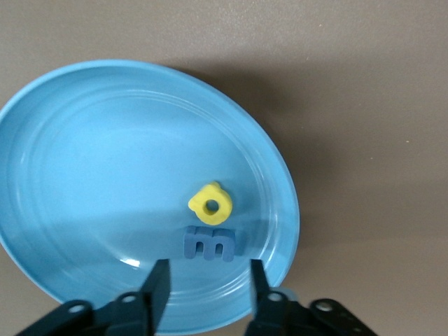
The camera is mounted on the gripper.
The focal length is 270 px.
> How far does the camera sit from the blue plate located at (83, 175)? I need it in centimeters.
Roughly 17.9 cm
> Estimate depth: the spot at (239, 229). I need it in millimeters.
Roughly 188 mm
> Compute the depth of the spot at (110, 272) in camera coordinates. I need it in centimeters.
Roughly 20.8 cm
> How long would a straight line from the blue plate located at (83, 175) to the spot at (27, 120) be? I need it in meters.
Roughly 0.045 m
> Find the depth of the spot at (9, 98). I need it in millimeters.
Roughly 170 mm
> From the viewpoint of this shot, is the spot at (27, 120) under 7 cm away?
No
